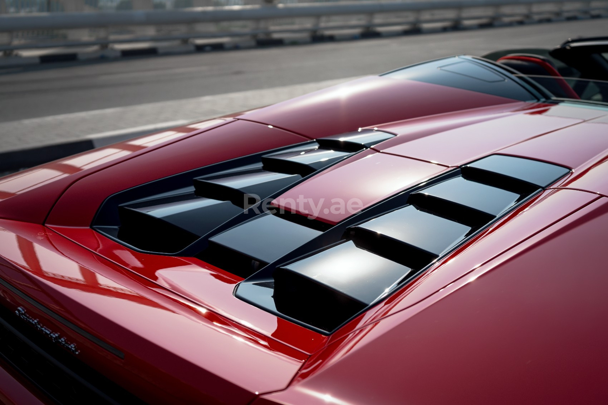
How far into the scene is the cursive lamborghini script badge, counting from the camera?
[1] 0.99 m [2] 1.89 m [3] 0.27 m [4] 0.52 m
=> [2] 1.89 m
